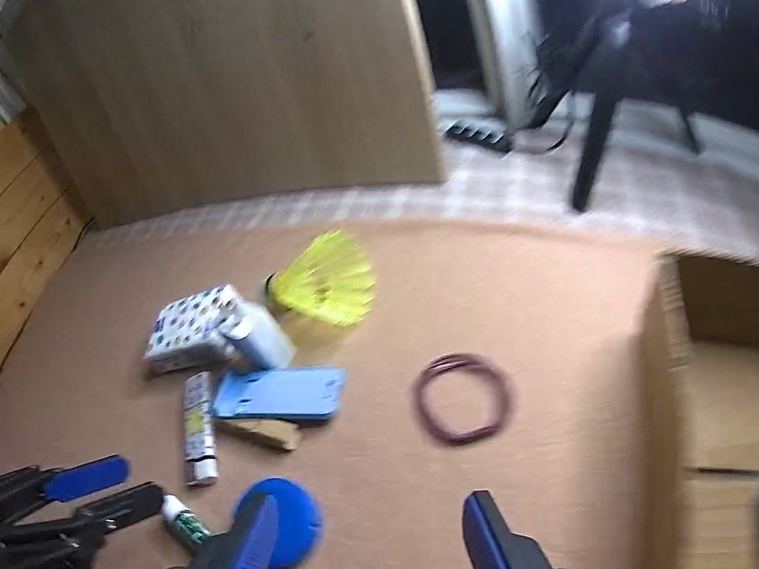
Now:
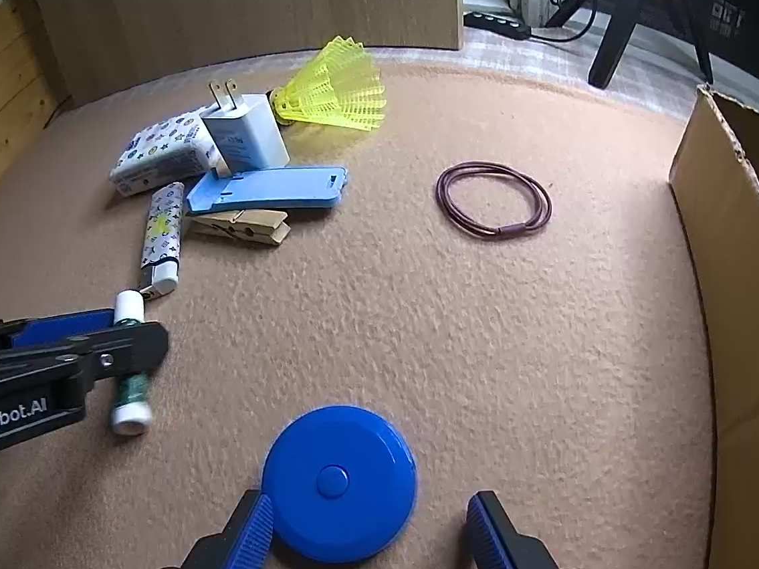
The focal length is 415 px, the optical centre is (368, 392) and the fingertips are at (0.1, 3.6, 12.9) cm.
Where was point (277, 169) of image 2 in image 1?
[284, 370]
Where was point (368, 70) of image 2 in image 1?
[353, 251]
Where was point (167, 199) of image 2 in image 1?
[198, 392]
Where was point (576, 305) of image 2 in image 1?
[526, 501]
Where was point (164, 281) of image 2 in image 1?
[207, 477]
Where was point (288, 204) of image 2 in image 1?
[295, 417]
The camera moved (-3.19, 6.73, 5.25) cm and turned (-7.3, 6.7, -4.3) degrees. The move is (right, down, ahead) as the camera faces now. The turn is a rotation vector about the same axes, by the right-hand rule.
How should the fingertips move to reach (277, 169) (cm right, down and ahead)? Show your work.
Same point in image 1: (284, 370)
Lens distortion: too large to triangulate
Estimated depth ≈ 19.4 cm
Right of the camera ≈ -4.8 cm
Down from the camera ≈ -11.9 cm
Offset = (right, down, depth) − fingertips = (-4.8, -11.9, 19.4) − (0.1, 3.6, 12.9) = (-4.9, -15.5, 6.5) cm
If I closed now, would that point be between the fingertips? no
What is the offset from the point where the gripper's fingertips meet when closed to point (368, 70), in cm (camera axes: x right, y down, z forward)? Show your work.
Same point in image 1: (353, 251)
Lens distortion: too large to triangulate
Estimated depth ≈ 19.8 cm
Right of the camera ≈ 0.0 cm
Down from the camera ≈ -19.8 cm
Offset = (right, down, depth) − fingertips = (0.0, -19.8, 19.8) − (0.1, 3.6, 12.9) = (-0.1, -23.4, 6.9) cm
If I closed now, would that point be between the fingertips? no
